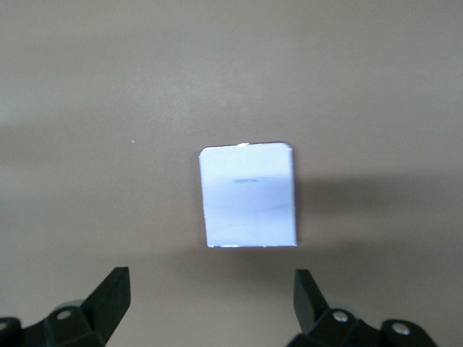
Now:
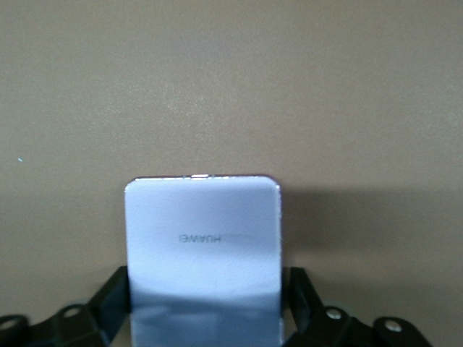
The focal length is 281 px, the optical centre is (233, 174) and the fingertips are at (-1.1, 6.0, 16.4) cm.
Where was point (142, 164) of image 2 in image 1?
[207, 139]
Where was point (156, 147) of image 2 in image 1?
[214, 129]
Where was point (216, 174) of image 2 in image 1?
[253, 143]
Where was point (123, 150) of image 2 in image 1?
[195, 132]
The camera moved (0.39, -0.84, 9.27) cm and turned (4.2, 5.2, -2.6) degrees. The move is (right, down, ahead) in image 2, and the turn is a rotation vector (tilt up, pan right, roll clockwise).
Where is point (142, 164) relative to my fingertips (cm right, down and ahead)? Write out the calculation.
Same point in image 1: (207, 139)
Lens distortion: small
Without the rotation = (207, 139) rotated by (-4.2, -5.2, 2.6) degrees = (182, 158)
Parallax in x = 182 − 142 = 40 px
Pixels from centre = 182 − 233 = -51 px
Depth = (focal length × move right − pixels from centre × move ahead) / parallax = (281 × 0.39 − (-51) × 9.27) / 40 = (109.59 − (-472.77)) / 40 = 582.36 / 40 = 14.6 cm
Right of the camera = (x − centre x) × depth / focal length = (142 − 233) × 14.6 / 281 = -4.7 cm
Down from the camera = (y − centre y) × depth / focal length = (164 − 174) × 14.6 / 281 = -0.5 cm
From the fingertips = (right, down, depth) − fingertips = (-4.7, -0.5, 14.6) − (-1.1, 6.0, 16.4) = (-3.6, -6.5, -1.8) cm
Between the fingers? no
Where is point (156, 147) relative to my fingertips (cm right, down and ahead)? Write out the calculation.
Same point in image 1: (214, 129)
Lens distortion: small
Without the rotation = (214, 129) rotated by (-4.2, -5.2, 2.6) degrees = (190, 148)
Parallax in x = 190 − 156 = 34 px
Pixels from centre = 190 − 233 = -43 px
Depth = (focal length × move right − pixels from centre × move ahead) / parallax = (281 × 0.39 − (-43) × 9.27) / 34 = (109.59 − (-398.61)) / 34 = 508.2 / 34 = 14.9 cm
Right of the camera = (x − centre x) × depth / focal length = (156 − 233) × 14.9 / 281 = -4.1 cm
Down from the camera = (y − centre y) × depth / focal length = (147 − 174) × 14.9 / 281 = -1.4 cm
From the fingertips = (right, down, depth) − fingertips = (-4.1, -1.4, 14.9) − (-1.1, 6.0, 16.4) = (-3.0, -7.4, -1.5) cm
Between the fingers? no
